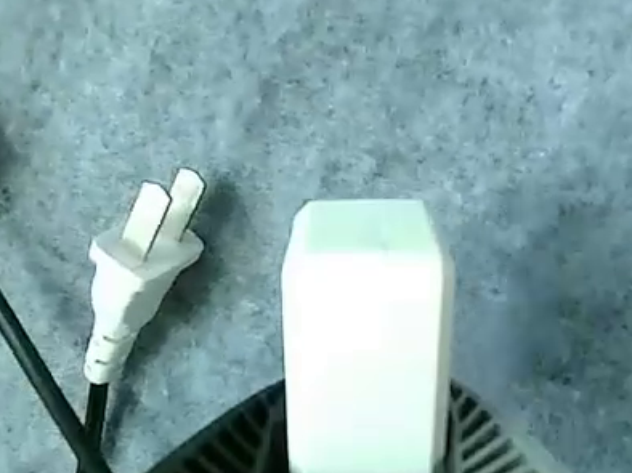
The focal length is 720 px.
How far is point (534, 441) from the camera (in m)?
0.108
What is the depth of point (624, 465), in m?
0.159
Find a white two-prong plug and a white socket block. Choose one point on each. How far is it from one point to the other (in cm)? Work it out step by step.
White two-prong plug: at (140, 257), depth ≈ 14.4 cm
White socket block: at (369, 268), depth ≈ 9.6 cm
Offset in the image plane ≈ 4.5 cm
Depth offset = 14.4 - 9.6 = 4.8 cm
Straight-line distance = √(offset in the image plane² + depth offset²) = √(4.5² + 4.8²) = 6.6 cm
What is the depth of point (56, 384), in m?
0.165
